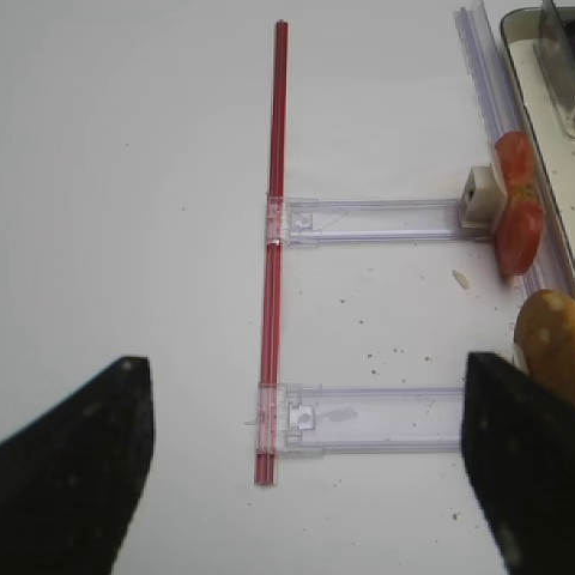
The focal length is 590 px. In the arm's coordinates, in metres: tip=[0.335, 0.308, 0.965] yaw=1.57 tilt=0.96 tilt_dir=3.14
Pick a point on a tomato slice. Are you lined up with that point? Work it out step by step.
Tomato slice: pixel (522, 222)
Going straight down, the gripper lands at: (301, 546)
Offset right in the image ≈ 0.130 m
Offset up in the image ≈ 0.164 m
Image right, in the arm's axes = (cos(yaw), sin(yaw)) = (cos(1.57), sin(1.57)) = (0.001, 1.000)
Image up, in the arm's axes = (-sin(yaw), cos(yaw)) = (-1.000, 0.001)
Move = offset right * image right + offset up * image up = 0.130 * (0.001, 1.000) + 0.164 * (-1.000, 0.001) = (-0.164, 0.130) m
New position = tip + move = (0.335, 0.308) + (-0.164, 0.130) = (0.171, 0.438) m
Distance to move = sqrt((-0.164)^2 + 0.130^2) = 0.209 m
Lined up (within 0.02 m)? 0.209 >= 0.02, so no
